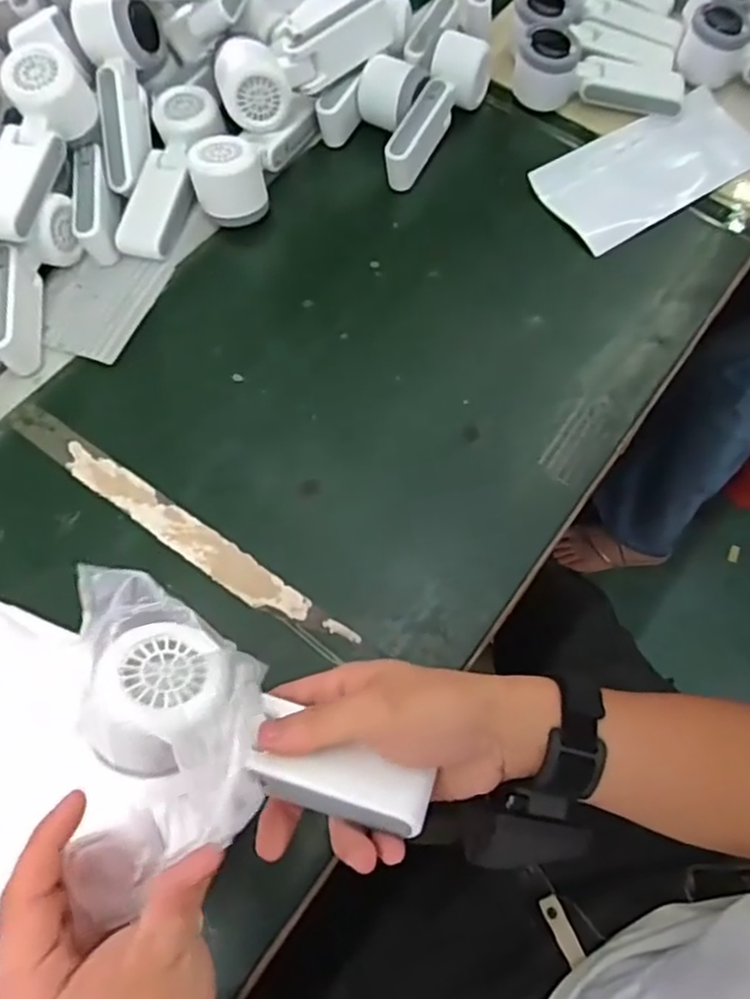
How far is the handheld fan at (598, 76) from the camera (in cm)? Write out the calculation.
Opposite edges: (514, 65), (684, 88)
True size ≈ 16.5 cm
Size in pixels = √((684 - 514)² + (88 - 65)²) = 172 px
Focal length ≈ 680 px
Distance from the camera = focal length × true size / size in pixels = 680 × 16.5 / 172 = 65.2 cm
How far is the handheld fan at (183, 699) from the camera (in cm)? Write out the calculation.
Opposite edges: (86, 694), (434, 775)
True size ≈ 16.6 cm
Size in pixels = √((434 - 86)² + (775 - 694)²) = 357 px
Distance from the camera = focal length × true size / size in pixels = 680 × 16.6 / 357 = 31.6 cm
